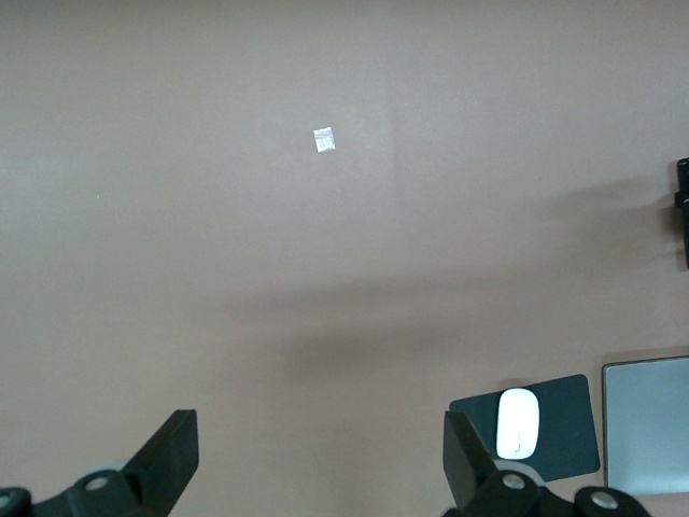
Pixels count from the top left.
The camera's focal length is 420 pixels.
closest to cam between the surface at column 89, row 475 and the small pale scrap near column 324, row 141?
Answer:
the surface at column 89, row 475
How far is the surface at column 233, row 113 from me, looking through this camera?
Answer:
56.1 centimetres
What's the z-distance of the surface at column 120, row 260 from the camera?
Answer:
59.7 centimetres
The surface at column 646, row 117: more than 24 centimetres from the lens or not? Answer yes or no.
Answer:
yes
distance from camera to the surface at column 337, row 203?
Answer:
57.9 centimetres
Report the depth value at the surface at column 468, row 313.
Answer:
60.1 centimetres
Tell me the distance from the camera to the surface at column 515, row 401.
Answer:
60.8 centimetres
